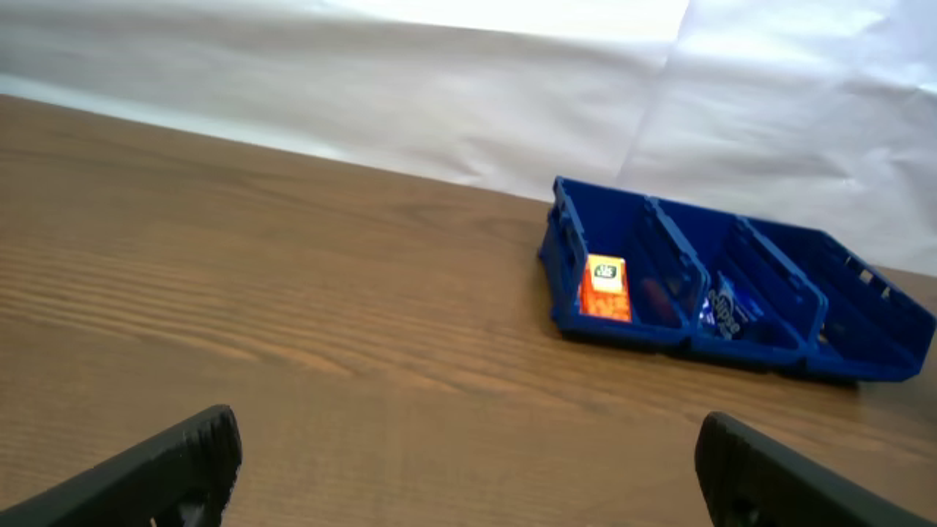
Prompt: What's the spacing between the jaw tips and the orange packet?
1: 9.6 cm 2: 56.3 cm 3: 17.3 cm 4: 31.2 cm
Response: 4

